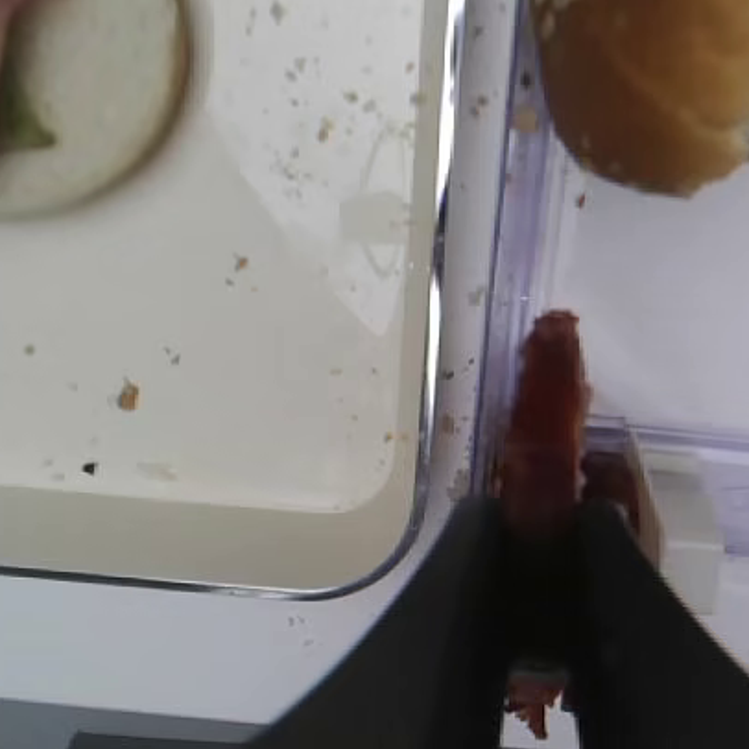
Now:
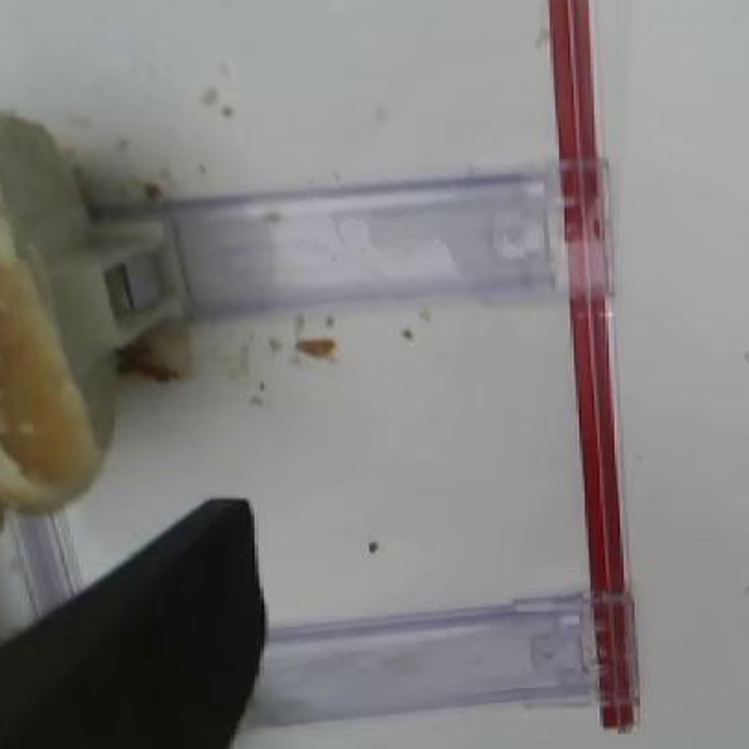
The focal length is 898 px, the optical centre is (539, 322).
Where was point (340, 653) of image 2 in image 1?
out of view
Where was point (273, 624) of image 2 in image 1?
[741, 428]
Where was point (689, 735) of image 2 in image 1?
out of view
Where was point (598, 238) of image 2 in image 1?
out of view
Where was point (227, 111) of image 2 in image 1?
out of view
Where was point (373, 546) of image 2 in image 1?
out of view
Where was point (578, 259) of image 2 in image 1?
out of view
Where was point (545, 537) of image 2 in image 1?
out of view
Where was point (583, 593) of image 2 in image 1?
out of view
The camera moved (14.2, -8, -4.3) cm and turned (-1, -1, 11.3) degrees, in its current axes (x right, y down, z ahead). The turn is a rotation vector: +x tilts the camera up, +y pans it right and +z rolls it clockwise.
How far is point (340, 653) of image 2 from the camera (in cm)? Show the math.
Match in image 1: out of view, so can't triangulate
Estimated depth ≈ 28.1 cm
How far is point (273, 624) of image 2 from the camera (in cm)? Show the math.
Match in image 1: (741, 428)
Lens distortion: small
Without the rotation = (741, 428) rotated by (1, 1, -11.3) degrees = (773, 369)
Parallax in x = 773 - 273 = 500 px
Pixels from centre = 773 - 539 = 234 px
Depth = (focal length × move right - pixels from centre × move ahead) / parallax = (898 × 14.2 - 234 × (-4.3)) / 500 = (12751.6 - (-1006.2)) / 500 = 13757.8 / 500 = 27.5 cm
